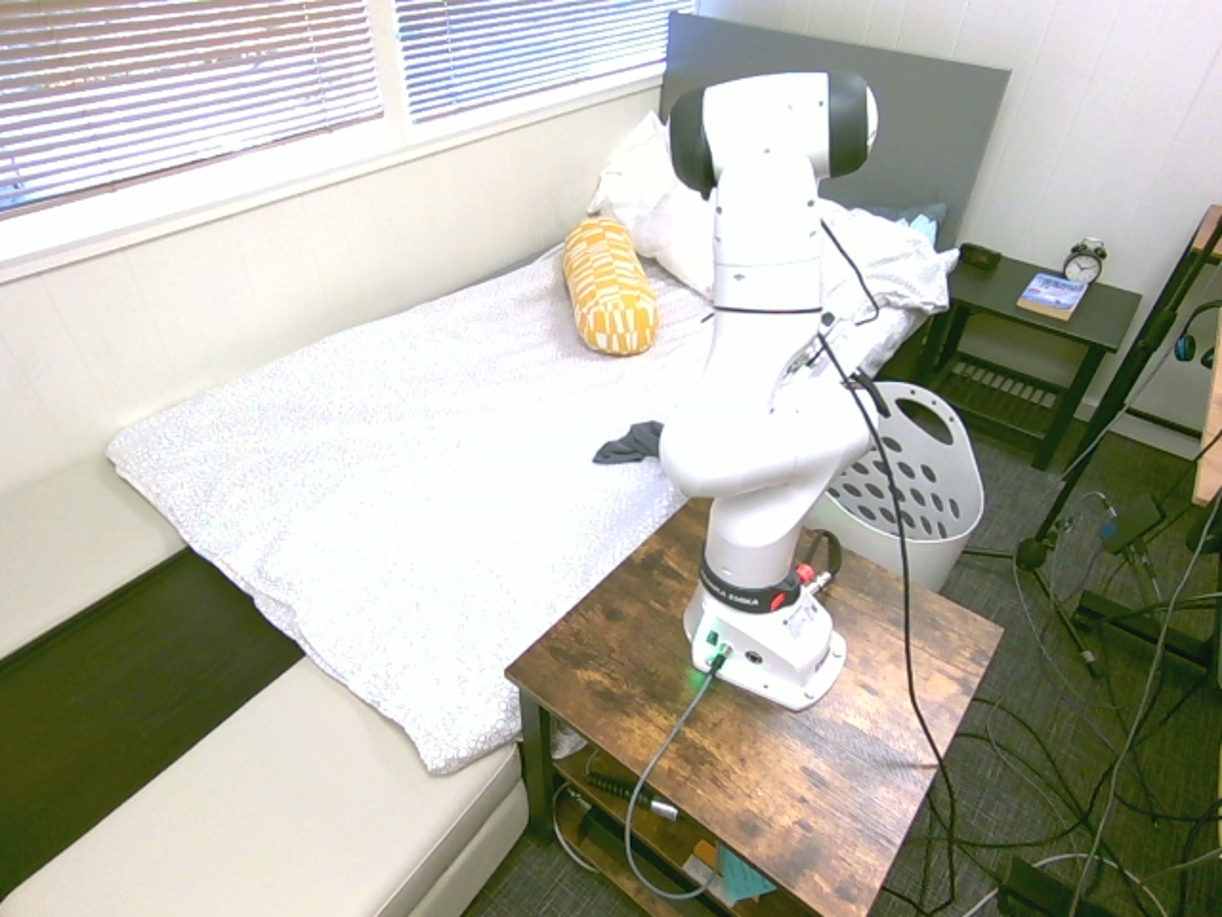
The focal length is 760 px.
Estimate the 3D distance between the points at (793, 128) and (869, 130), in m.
0.08
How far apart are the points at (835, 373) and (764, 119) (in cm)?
57.3
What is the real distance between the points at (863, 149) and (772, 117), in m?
0.10
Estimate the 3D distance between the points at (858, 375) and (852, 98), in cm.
59.4
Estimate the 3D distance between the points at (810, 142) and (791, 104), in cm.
4.1
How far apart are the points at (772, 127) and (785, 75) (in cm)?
5.9
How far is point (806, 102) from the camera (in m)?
0.74
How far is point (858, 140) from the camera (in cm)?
74.2
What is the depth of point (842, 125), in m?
0.73
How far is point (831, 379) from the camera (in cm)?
123.7
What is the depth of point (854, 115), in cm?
73.1
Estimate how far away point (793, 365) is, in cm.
122.8
